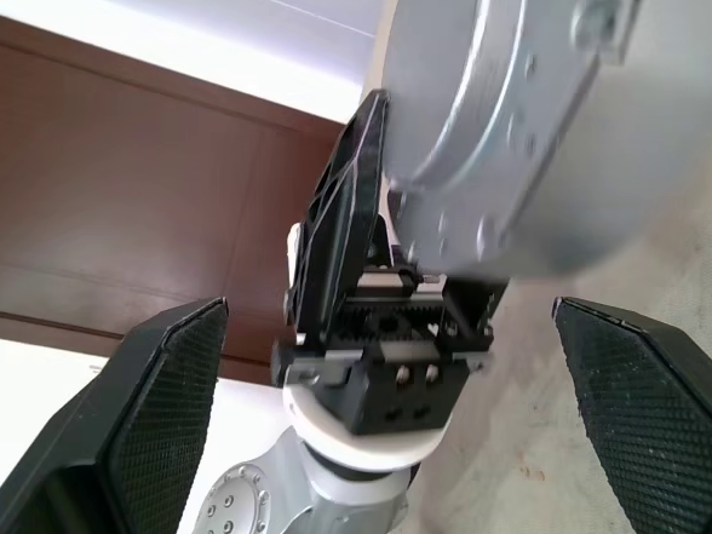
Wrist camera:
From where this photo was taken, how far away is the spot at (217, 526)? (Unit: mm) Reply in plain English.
I'd say 218 mm.
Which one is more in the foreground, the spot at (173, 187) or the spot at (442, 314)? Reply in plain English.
That's the spot at (442, 314).
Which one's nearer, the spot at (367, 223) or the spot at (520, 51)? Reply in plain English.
The spot at (520, 51) is nearer.
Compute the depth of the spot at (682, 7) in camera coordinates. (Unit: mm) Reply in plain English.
Estimated at 77 mm.
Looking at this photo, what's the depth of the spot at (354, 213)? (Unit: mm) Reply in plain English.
The depth is 122 mm.
